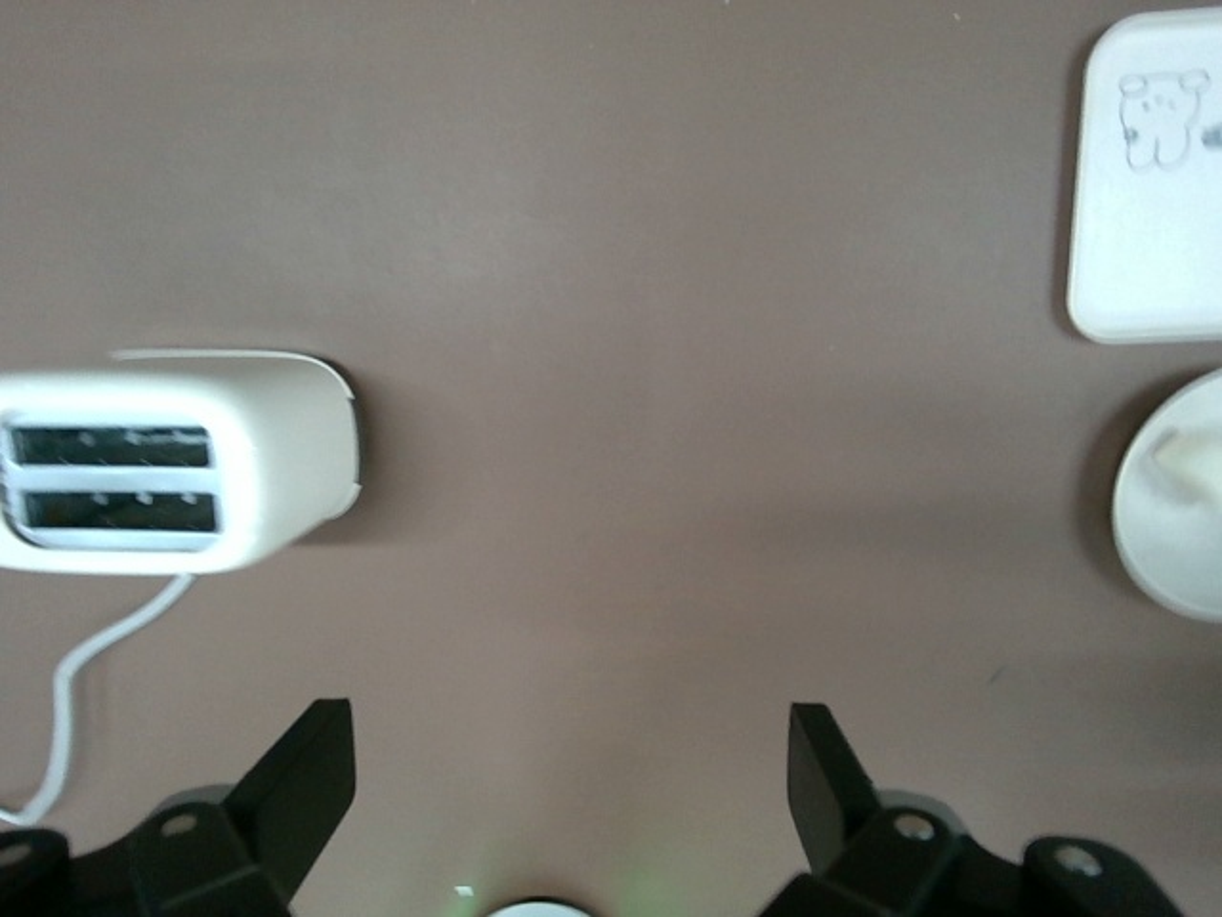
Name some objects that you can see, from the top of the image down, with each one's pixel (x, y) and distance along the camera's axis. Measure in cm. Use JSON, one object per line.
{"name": "white rectangular tray", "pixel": [1146, 264], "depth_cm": 54.5}
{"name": "white round object", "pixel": [1167, 497], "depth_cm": 58.0}

